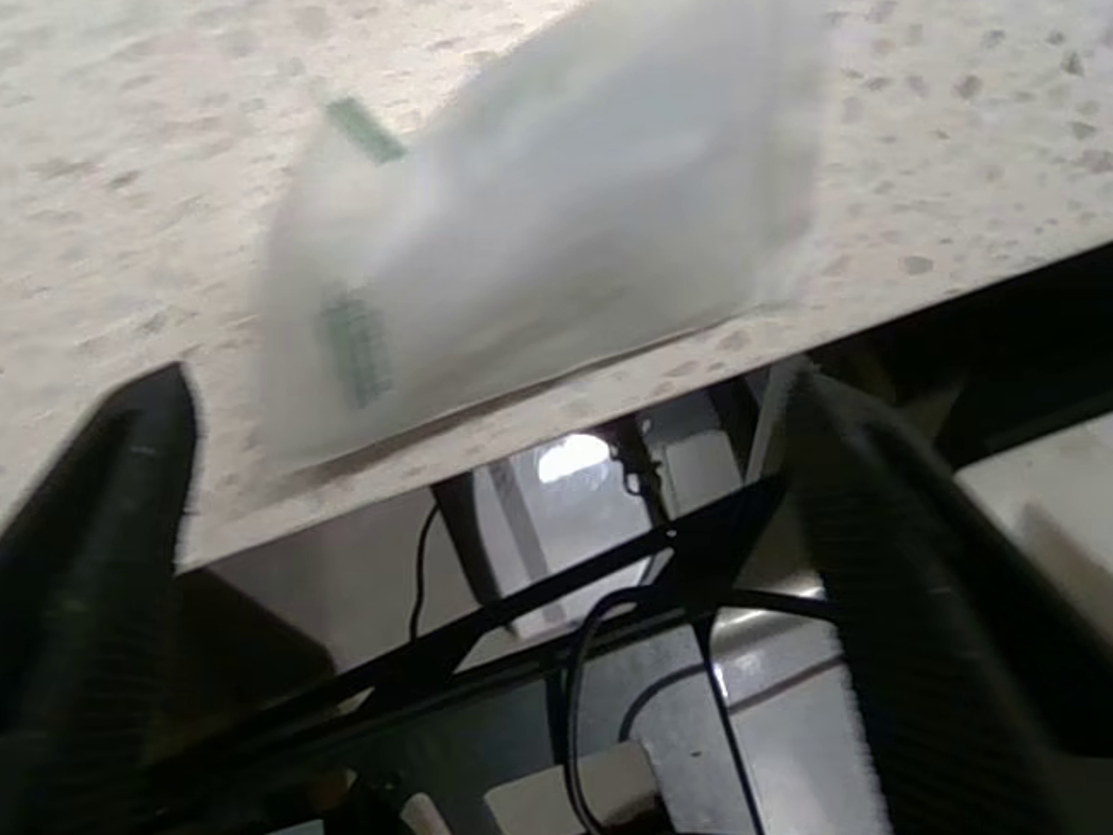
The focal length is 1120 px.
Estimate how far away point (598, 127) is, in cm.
16.7
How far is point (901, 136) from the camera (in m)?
0.176
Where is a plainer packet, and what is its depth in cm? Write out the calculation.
Pixel: (541, 243)
Endpoints: (254, 309), (827, 74)
Size in the image = sqrt((827 - 254)^2 + (309 - 74)^2) = 619 px
Real size ≈ 9.5 cm
Depth = focal length * real size / size in the image = 1120 * 9.5 / 619 = 17.2 cm
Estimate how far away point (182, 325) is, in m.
0.180
